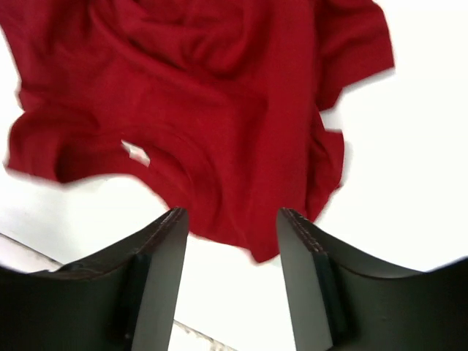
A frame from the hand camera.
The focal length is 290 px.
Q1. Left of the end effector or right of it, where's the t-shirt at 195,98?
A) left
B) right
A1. A) left

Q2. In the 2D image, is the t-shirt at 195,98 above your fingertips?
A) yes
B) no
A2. A) yes

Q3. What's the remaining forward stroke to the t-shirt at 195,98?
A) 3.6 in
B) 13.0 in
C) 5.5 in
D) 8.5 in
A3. C) 5.5 in

